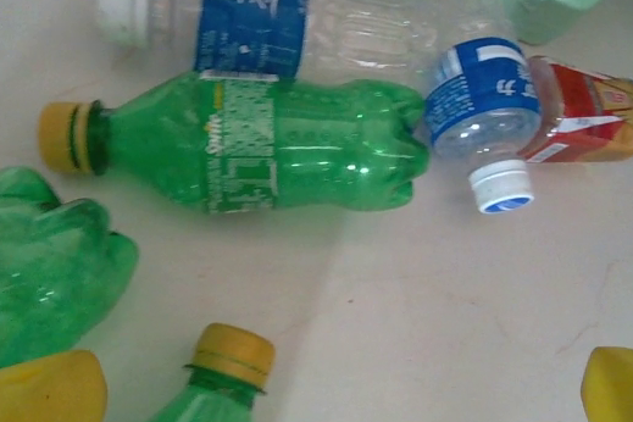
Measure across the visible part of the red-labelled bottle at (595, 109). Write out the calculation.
Real size ~ 5.4 cm
Edge pixels: (589, 161), (599, 75)
Size in the image = sqrt((599 - 589)**2 + (161 - 75)**2) = 87 px
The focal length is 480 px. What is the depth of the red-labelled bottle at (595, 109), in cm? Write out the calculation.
Distance from the camera = focal length * real size / size in the image = 480 * 5.4 / 87 = 29.8 cm
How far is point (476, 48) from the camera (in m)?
0.26
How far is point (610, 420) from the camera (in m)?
0.09
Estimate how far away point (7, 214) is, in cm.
14.9
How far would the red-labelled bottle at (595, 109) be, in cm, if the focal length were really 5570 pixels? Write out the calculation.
Distance from the camera = focal length * real size / size in the image = 5570 * 5.4 / 87 = 345.7 cm
